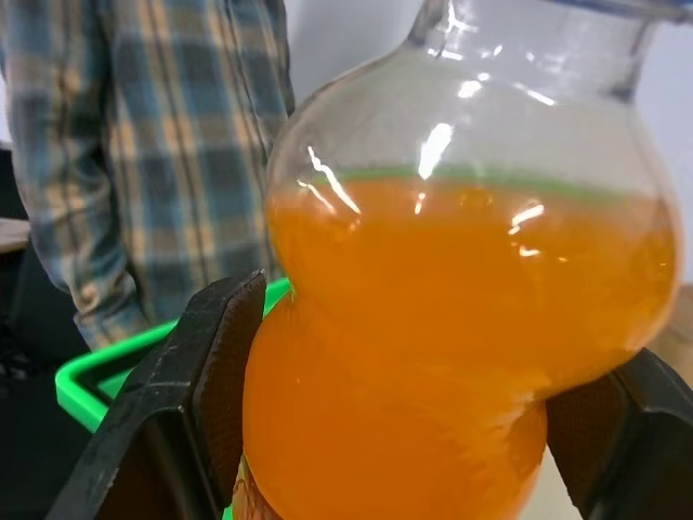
How far off is the plaid shirt at (141, 153) from whoever took this picture? Measure in cm. Use a full sentence. Not visible? Then just say "skip".
Answer: The scene depth at the plaid shirt at (141, 153) is 54.3 cm.
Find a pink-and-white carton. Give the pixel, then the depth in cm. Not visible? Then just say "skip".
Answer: skip
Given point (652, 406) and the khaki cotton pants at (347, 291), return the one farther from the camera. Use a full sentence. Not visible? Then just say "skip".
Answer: skip
